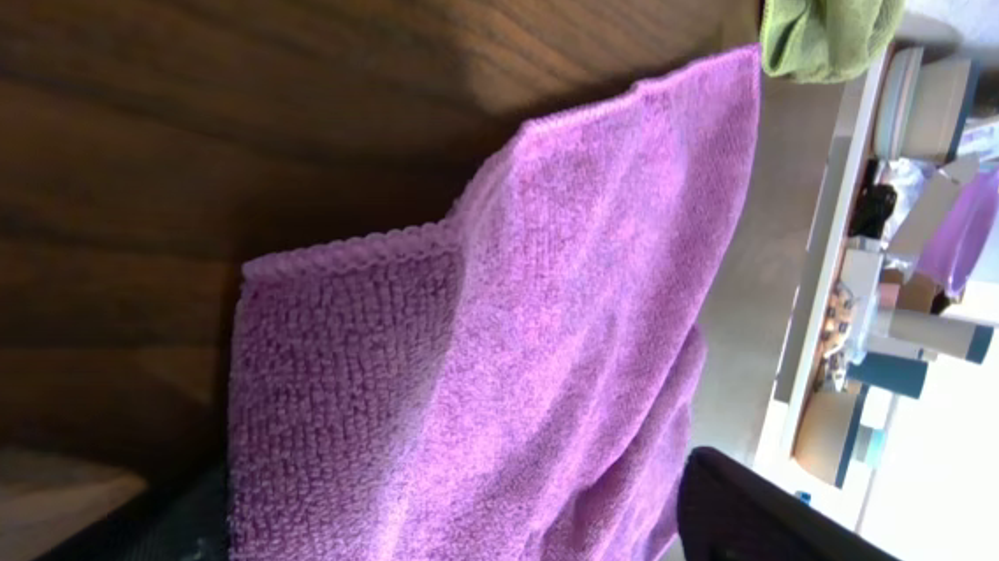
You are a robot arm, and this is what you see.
Tell me whether the cloth near [551, 363] is left or right of the end effector. -> right
